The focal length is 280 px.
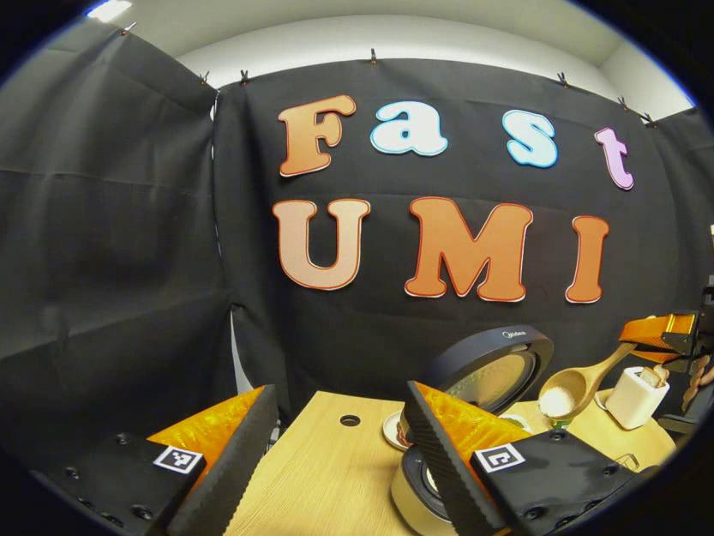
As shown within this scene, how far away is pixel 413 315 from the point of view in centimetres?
82.0

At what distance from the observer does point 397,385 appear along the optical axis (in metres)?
0.862

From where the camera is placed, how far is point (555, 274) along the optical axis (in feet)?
2.305

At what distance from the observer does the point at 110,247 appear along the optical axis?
471 millimetres

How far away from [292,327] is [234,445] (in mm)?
943

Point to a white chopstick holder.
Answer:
(635,396)

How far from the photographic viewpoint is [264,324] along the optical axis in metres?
1.018

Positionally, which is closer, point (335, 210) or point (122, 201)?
point (122, 201)

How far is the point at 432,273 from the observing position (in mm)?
786

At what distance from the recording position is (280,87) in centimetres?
83.9

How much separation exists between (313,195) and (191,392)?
0.865m

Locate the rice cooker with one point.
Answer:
(426, 496)

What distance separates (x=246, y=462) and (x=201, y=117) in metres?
1.200

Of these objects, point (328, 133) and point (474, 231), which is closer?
point (474, 231)

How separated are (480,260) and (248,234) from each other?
794 mm

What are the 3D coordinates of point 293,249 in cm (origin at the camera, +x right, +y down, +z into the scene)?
(-21.2, -7.3, 90.1)

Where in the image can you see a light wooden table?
[319,490]

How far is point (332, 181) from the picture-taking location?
2.743 feet

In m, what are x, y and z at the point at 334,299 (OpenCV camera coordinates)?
(-0.072, 0.118, 0.890)

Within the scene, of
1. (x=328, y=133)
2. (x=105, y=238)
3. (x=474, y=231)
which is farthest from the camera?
(x=328, y=133)
